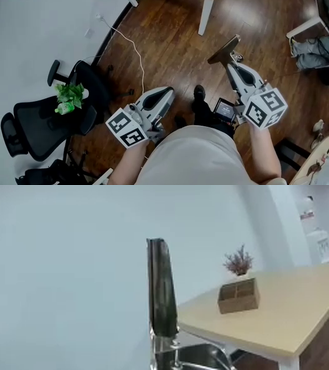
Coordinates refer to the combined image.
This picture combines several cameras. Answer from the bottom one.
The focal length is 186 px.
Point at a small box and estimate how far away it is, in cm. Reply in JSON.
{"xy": [237, 294], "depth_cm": 87.0}
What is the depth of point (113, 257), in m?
1.125
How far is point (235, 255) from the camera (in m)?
1.433
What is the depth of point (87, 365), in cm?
104.1
